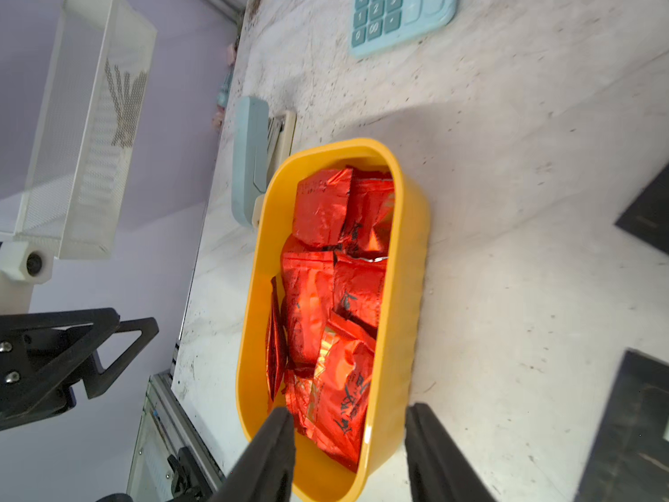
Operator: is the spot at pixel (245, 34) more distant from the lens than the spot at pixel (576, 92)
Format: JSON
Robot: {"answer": true}
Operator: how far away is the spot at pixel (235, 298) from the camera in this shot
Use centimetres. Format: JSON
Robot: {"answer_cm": 45.3}
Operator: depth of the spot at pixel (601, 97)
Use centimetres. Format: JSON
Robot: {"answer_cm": 17.2}
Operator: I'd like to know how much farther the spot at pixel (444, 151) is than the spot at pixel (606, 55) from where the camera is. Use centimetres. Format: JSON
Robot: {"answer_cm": 6.8}
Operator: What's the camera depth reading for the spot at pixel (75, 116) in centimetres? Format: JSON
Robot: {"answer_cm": 46.9}
